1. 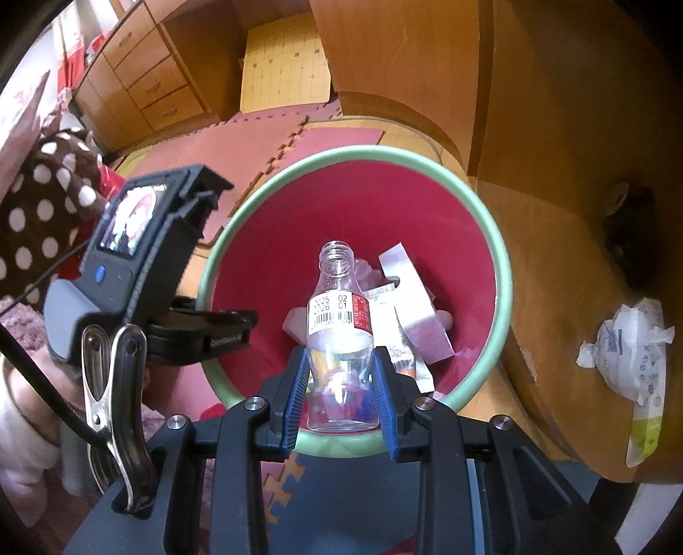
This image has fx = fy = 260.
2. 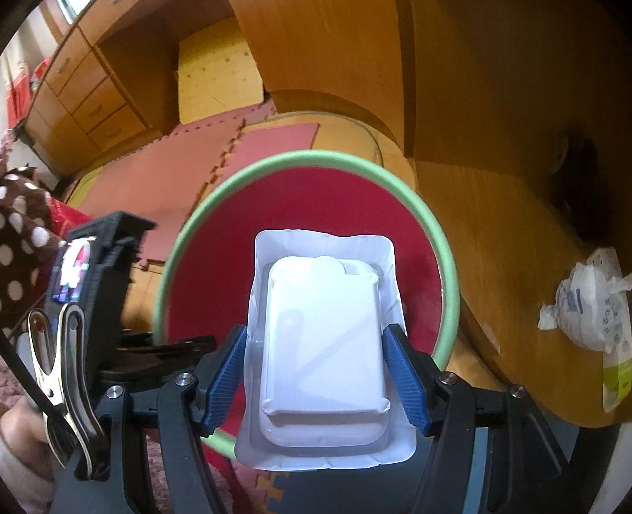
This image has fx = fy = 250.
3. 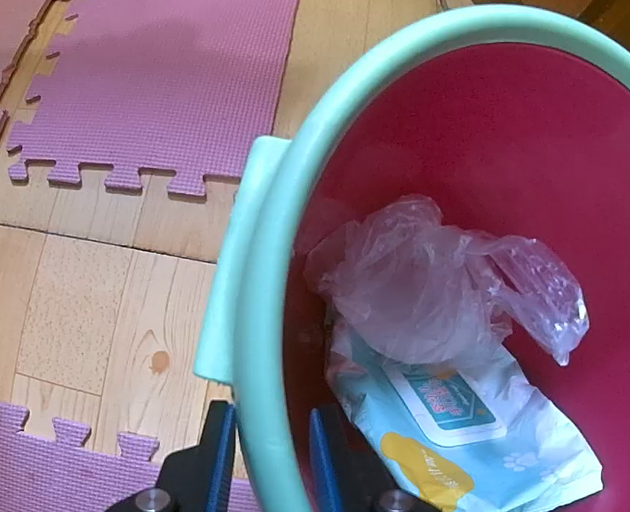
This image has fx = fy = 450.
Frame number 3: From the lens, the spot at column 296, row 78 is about 40.7 centimetres away.
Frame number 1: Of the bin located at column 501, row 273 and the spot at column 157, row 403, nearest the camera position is the bin located at column 501, row 273.
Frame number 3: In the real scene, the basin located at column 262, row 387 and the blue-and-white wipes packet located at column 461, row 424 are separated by 18.4 centimetres, point to point.
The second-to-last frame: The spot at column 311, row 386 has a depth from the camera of 9.5 centimetres.
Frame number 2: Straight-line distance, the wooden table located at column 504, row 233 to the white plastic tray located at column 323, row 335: 31.1 centimetres.
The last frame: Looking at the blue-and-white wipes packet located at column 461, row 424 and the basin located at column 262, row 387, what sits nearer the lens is the basin.
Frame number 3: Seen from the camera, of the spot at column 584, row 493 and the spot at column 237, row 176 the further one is the spot at column 237, row 176.
